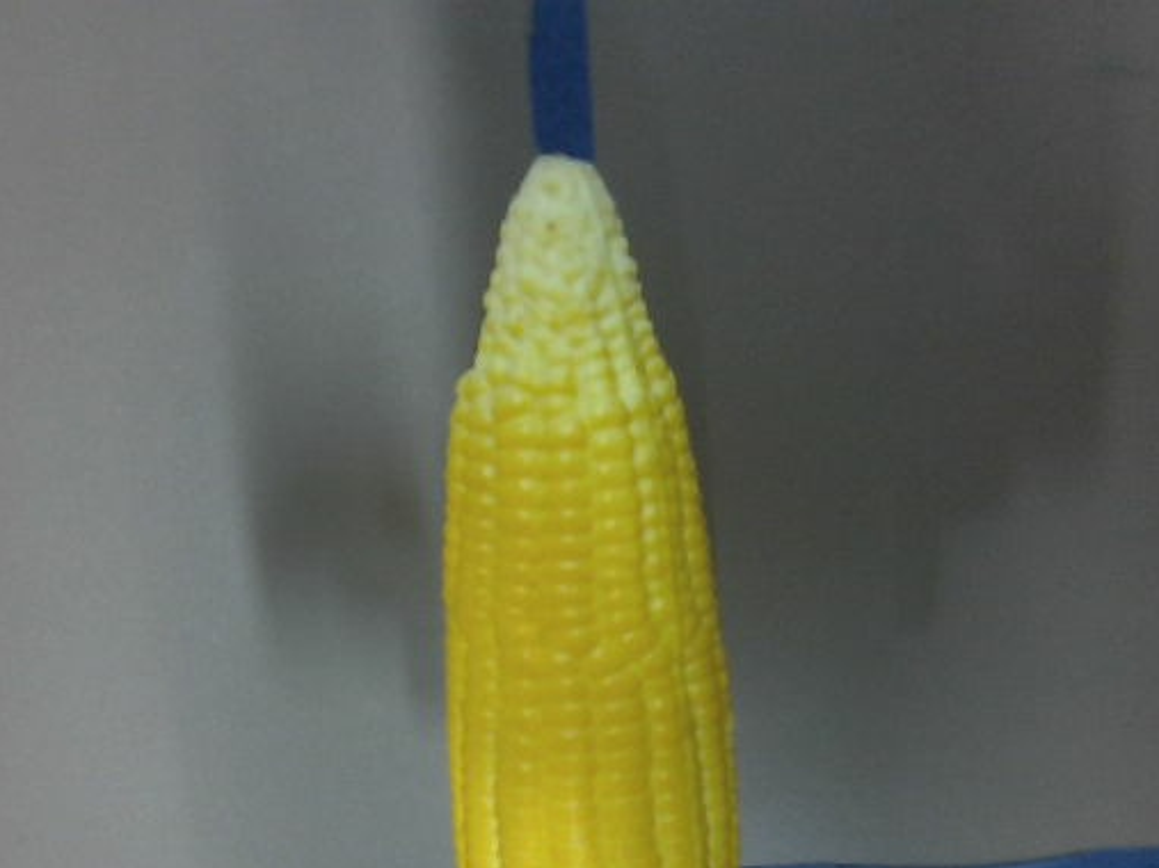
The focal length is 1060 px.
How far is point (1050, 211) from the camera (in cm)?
18.4
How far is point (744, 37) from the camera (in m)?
0.18
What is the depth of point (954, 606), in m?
0.20
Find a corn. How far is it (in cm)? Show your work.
Pixel: (588, 674)
Endpoints: (449, 634), (716, 621)
Apparent size = √((716 − 449)² + (634 − 621)²) = 267 px
Physical size ≈ 4.3 cm
Depth = focal length × physical size ÷ apparent size = 1060 × 4.3 ÷ 267 = 17.1 cm
